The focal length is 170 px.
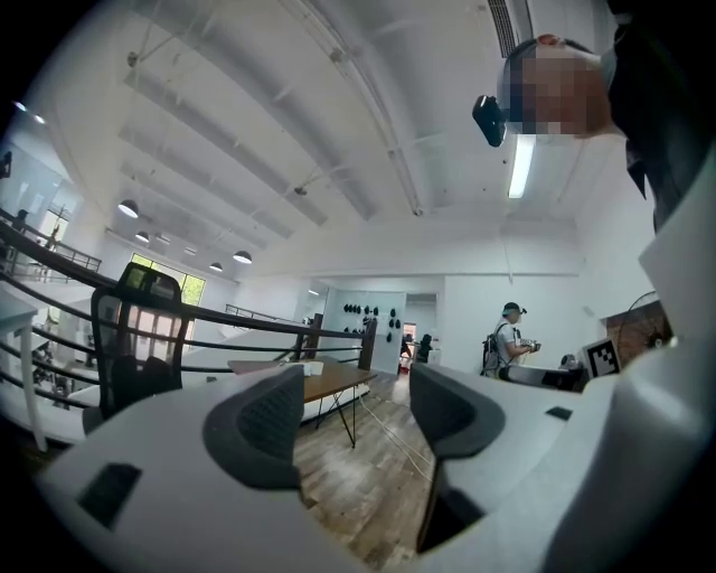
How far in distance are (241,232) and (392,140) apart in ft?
18.197

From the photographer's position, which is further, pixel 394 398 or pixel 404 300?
pixel 404 300

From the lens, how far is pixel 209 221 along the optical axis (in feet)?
13.301

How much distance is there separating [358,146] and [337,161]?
51.5 cm

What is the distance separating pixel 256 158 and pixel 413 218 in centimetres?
344.4

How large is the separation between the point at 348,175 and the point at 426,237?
1902mm

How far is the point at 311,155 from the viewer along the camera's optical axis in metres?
2.290

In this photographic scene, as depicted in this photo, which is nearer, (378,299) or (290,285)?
(290,285)

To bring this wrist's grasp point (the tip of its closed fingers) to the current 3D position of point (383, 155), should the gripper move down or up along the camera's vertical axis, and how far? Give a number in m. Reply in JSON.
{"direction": "up", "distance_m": 2.108}

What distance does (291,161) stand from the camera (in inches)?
105.20

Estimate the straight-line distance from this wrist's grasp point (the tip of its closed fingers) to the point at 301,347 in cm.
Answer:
173.3

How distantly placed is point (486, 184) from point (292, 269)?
4.948 meters

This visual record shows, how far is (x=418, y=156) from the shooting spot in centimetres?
201.6

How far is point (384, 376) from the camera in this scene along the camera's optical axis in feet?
13.068

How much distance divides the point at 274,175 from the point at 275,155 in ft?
1.913

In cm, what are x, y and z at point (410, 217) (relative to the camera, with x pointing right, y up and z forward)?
(108.1, 139.6, 334.4)

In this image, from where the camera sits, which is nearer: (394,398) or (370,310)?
(394,398)

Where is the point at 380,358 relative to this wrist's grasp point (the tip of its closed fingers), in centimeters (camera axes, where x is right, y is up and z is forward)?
(63.7, -215.0, 454.4)

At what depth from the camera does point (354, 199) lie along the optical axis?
10.927 feet

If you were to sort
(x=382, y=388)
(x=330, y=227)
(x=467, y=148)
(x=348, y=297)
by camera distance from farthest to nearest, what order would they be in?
(x=348, y=297) > (x=330, y=227) > (x=382, y=388) > (x=467, y=148)

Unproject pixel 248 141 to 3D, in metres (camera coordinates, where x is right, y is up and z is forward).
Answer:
(-2.007, 2.598, 2.191)

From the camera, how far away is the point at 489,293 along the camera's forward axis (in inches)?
87.75

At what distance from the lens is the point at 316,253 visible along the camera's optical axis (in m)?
4.421

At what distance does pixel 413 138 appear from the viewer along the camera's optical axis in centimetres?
176.2

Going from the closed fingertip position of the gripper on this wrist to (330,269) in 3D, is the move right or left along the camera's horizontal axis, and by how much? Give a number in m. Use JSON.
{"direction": "left", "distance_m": 0.682}

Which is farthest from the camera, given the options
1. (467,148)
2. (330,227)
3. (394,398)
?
(330,227)

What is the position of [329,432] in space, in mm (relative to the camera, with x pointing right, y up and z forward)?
(-307, -1559, 1404)
